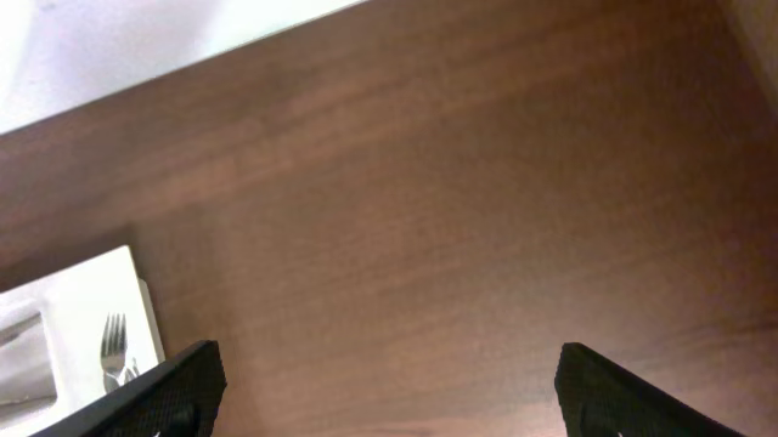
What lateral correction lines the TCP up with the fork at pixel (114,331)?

Left 9.8 in

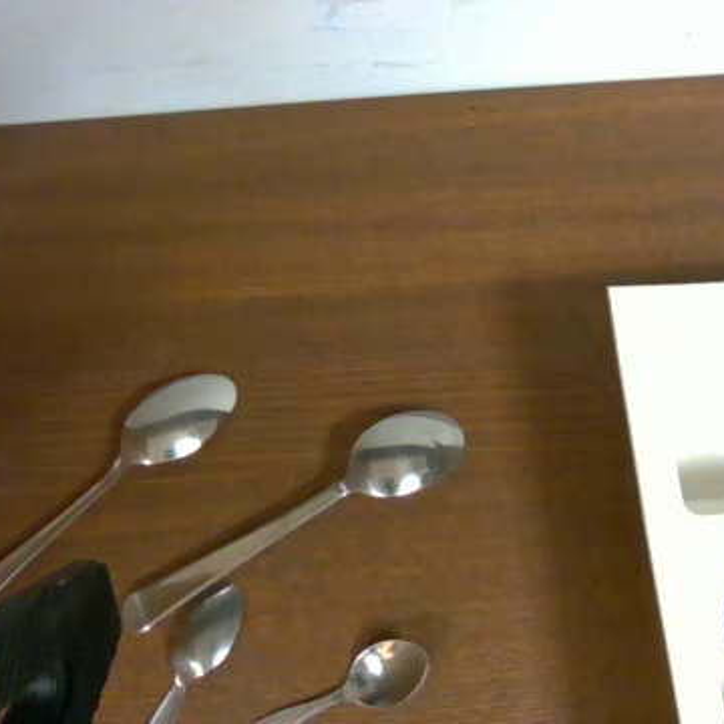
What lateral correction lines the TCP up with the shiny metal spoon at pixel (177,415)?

Left 5.2 in

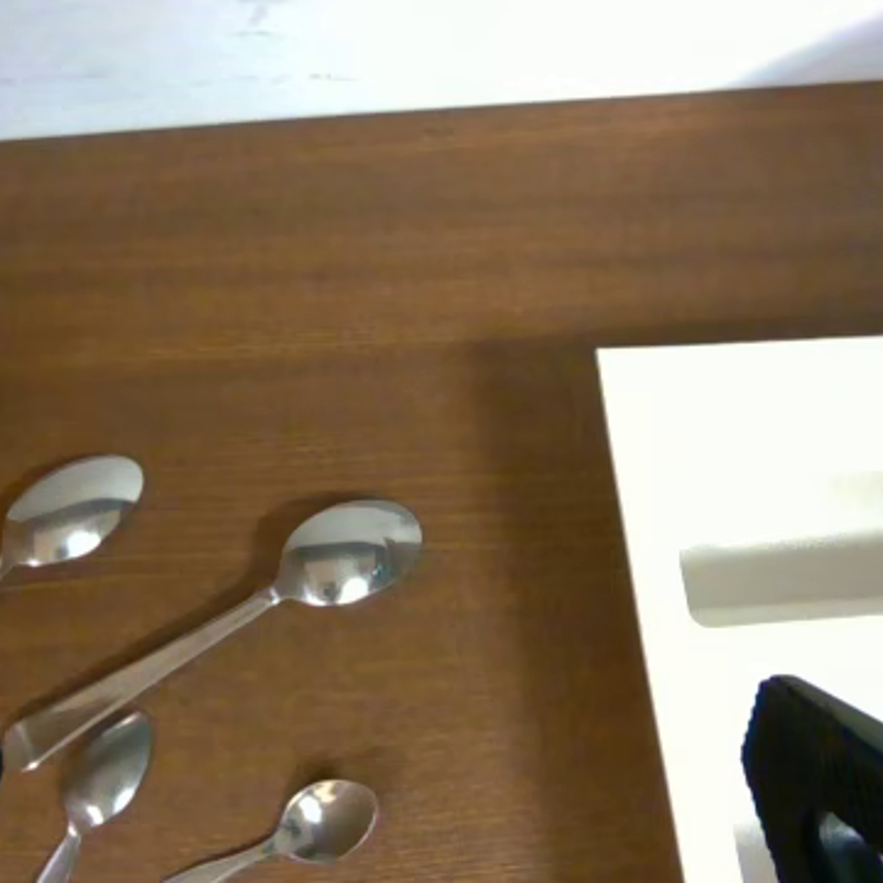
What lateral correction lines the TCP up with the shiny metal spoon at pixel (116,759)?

Left 4.0 in

